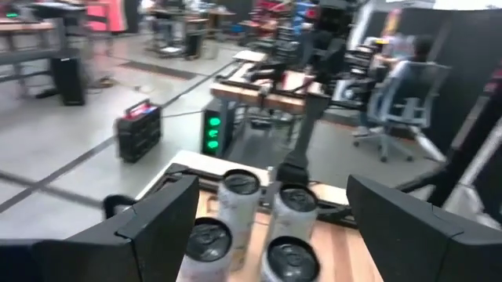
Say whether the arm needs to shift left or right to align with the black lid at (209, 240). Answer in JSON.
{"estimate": "left"}

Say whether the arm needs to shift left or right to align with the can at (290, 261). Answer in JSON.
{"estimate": "right"}

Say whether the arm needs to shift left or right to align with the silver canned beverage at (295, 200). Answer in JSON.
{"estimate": "right"}

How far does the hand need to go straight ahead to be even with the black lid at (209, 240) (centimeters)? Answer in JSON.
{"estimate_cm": 10.5}

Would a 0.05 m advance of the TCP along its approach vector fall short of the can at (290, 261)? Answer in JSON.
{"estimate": true}

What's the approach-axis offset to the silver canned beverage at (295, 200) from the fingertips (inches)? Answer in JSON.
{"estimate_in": 7.2}

